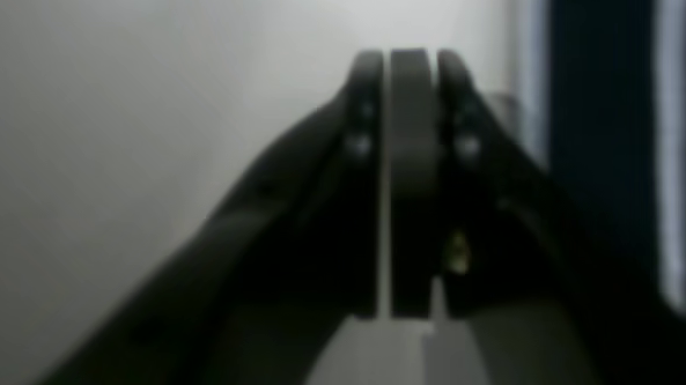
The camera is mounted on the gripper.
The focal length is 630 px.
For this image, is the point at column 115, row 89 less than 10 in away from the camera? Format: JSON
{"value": true}

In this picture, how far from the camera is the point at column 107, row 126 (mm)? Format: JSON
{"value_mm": 153}

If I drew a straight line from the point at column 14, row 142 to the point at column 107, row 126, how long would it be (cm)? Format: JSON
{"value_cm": 2.7}

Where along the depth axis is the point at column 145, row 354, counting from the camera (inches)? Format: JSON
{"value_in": 2.4}

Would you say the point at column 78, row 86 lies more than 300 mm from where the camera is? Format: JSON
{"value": false}

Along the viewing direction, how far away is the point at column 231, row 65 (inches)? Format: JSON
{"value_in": 5.6}

